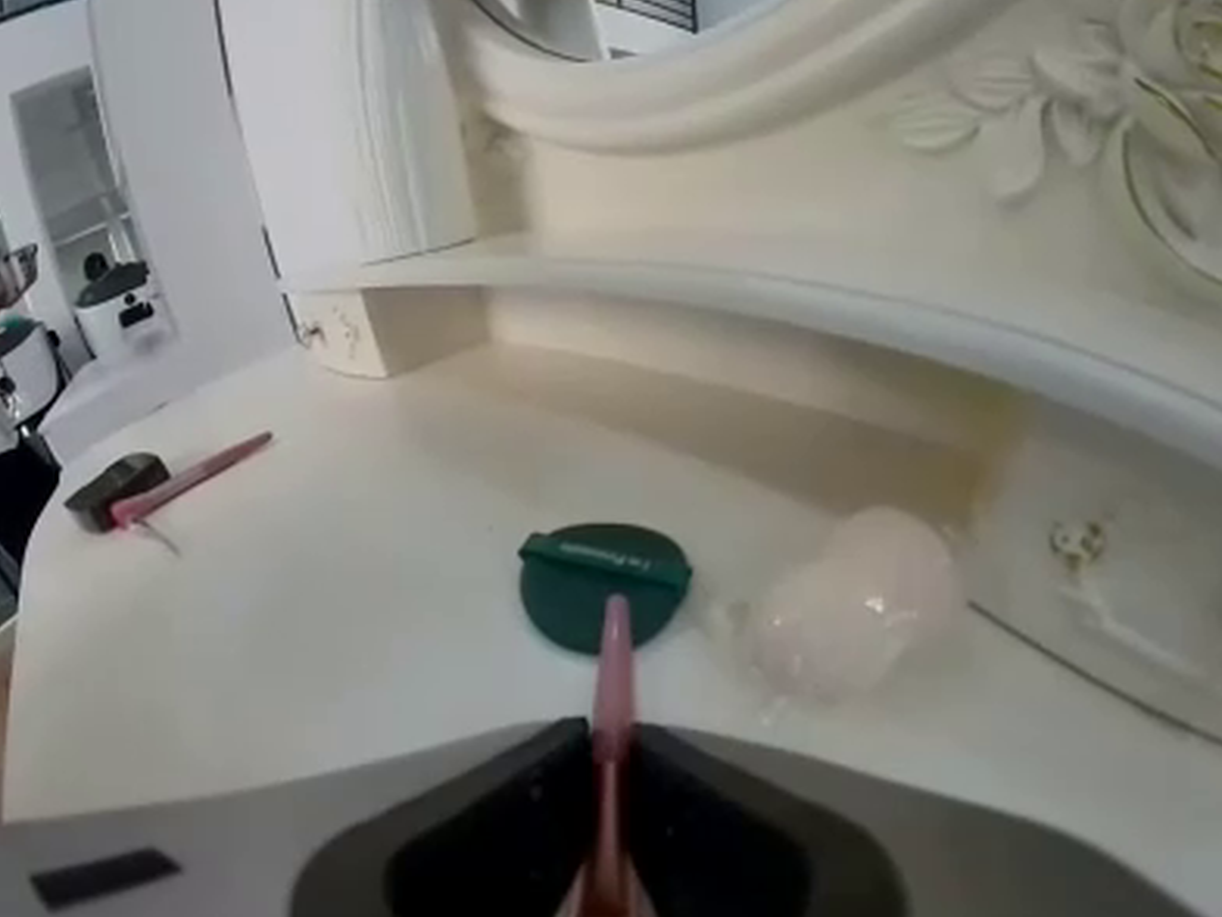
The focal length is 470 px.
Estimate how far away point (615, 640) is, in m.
0.13
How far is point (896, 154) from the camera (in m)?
0.16
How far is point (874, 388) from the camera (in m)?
0.22
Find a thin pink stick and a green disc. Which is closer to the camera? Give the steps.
Thin pink stick: at (612, 659), depth: about 12.4 cm
Green disc: at (600, 581), depth: about 14.8 cm
Comparison: 12.4 < 14.8
Closer: thin pink stick
